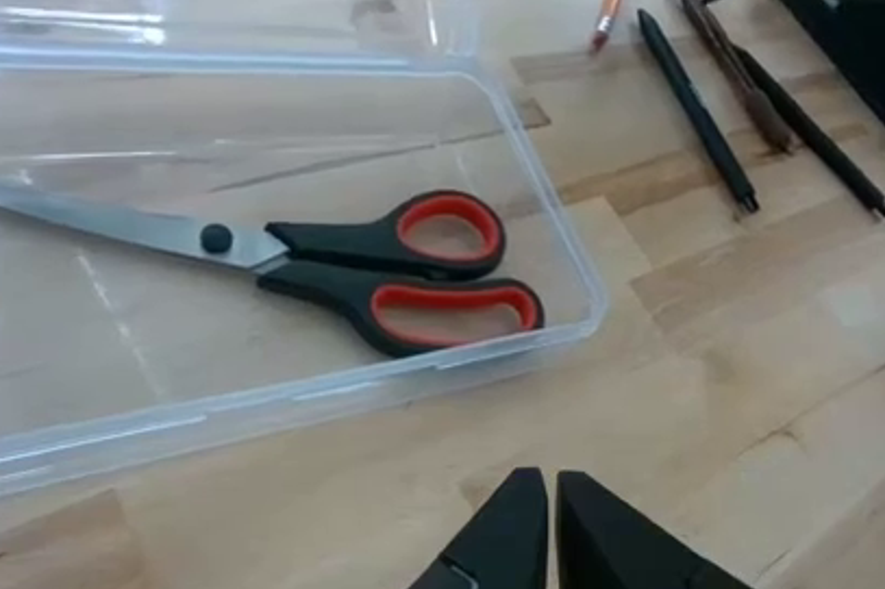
To point the jaws dead-on at the red-handled scissors at (355, 266), how much should they move horizontally and vertically in the gripper frame, in millimetres?
=> 59 left, 5 up
How far in front of the end effector tip, along its axis, is the red-handled scissors at (355, 266), in millimetres?
=> 161
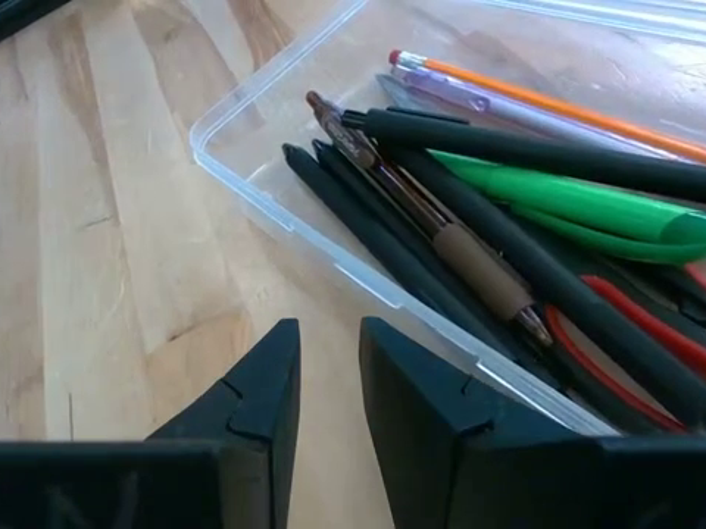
To point the jaws dead-on at the orange pencil, how much should they move horizontally and vertically in the gripper frame, in millimetres?
=> 85 right, 49 up
How far in front of the end effector tip, along its axis, is the green pen, in millimetres?
=> 38
